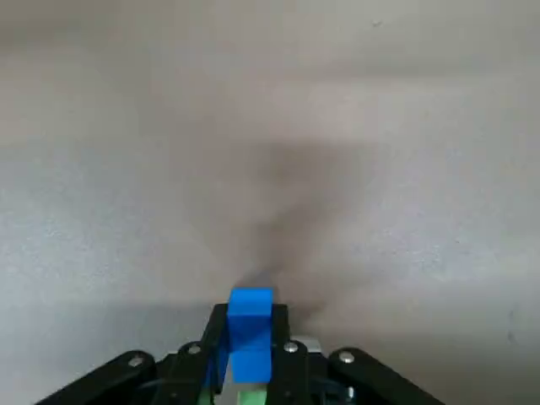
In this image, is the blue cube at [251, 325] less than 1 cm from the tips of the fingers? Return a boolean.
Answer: False
